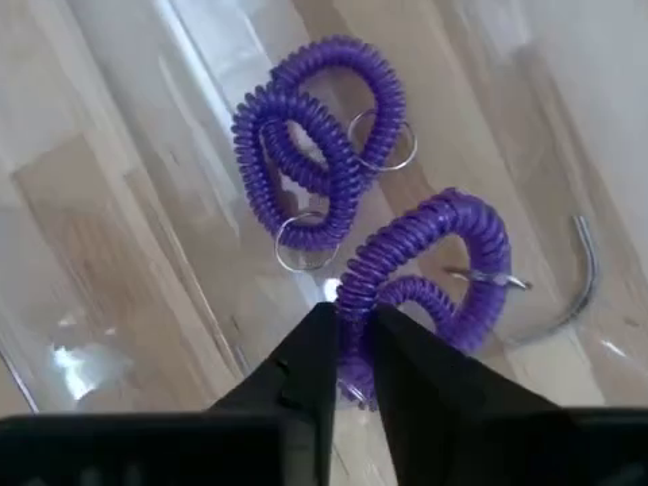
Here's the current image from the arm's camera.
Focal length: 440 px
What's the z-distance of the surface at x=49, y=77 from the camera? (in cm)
16.6cm
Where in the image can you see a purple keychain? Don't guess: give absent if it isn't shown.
x=438, y=263
